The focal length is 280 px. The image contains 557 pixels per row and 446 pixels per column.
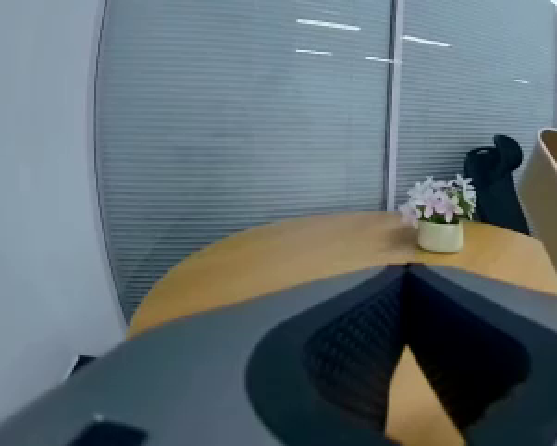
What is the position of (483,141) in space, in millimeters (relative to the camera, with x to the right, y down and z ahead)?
(866, -317, 946)

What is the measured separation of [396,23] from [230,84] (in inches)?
25.00

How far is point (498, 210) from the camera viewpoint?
817 mm

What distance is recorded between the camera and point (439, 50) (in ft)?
2.646

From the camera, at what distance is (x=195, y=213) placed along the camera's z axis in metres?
1.024

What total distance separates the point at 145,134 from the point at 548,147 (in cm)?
104.0

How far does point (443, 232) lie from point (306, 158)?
52.8 centimetres

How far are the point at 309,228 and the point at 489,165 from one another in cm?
69.6

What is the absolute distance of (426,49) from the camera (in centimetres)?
80.7

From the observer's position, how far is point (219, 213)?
3.362 feet

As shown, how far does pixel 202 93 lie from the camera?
2.901 ft

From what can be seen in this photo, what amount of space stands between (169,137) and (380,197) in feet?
2.506

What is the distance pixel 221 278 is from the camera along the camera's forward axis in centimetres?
64.1

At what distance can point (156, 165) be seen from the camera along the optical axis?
3.166 feet

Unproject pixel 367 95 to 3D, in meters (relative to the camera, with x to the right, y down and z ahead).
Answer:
(0.290, -0.444, 0.885)

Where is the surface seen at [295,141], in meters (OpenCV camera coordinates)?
(0.046, -0.269, 0.943)

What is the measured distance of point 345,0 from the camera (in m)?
0.758

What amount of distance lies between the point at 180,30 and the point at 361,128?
2.290ft

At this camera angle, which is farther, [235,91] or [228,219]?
[228,219]

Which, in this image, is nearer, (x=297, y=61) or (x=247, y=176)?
(x=297, y=61)
